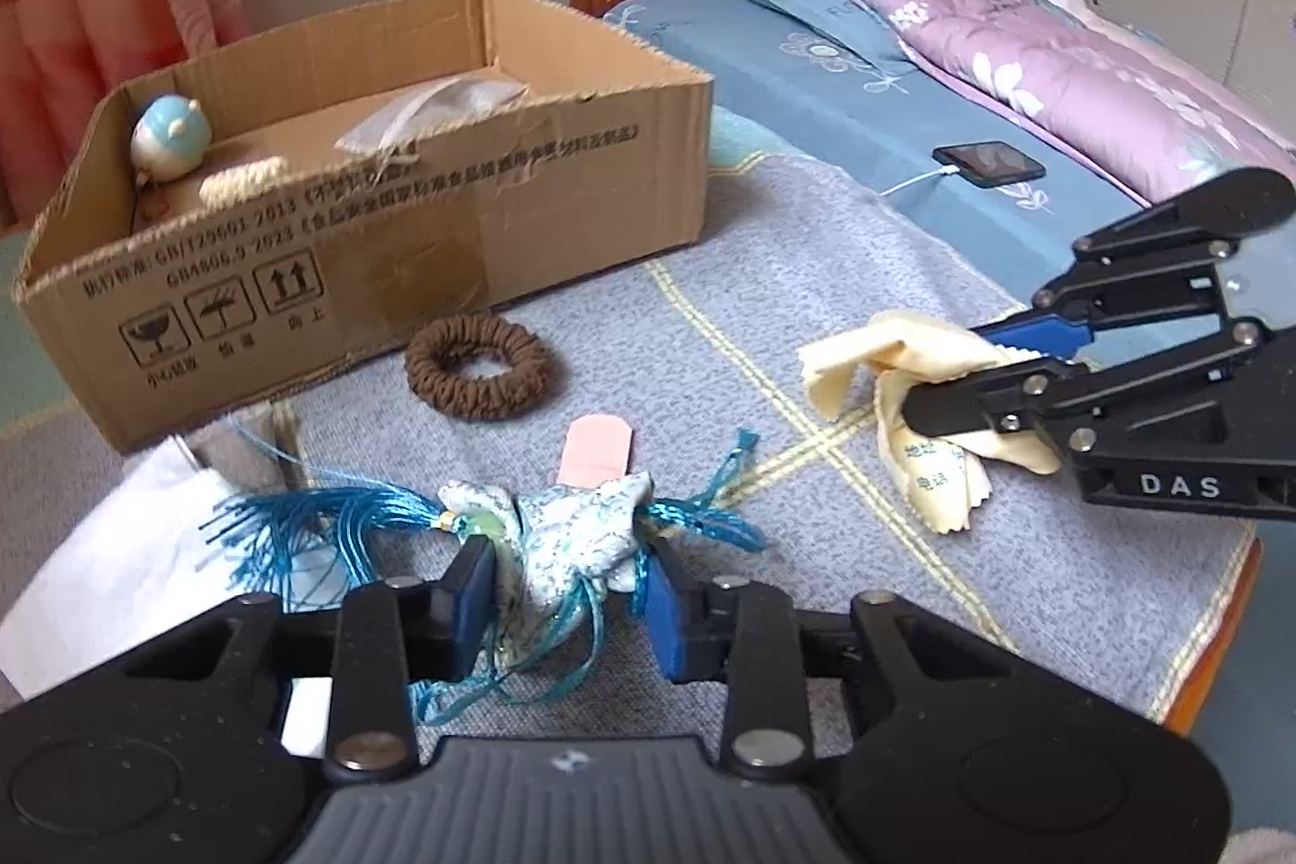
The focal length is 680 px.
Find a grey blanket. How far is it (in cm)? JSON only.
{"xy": [759, 345], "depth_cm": 24.8}
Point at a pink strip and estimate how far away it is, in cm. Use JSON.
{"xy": [598, 450], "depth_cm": 21.2}
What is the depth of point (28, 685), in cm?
12.9
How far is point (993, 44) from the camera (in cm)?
71.4
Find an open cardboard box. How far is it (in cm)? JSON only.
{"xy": [395, 236], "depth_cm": 21.2}
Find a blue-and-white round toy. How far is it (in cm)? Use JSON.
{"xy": [170, 138], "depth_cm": 30.2}
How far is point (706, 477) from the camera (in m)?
0.21
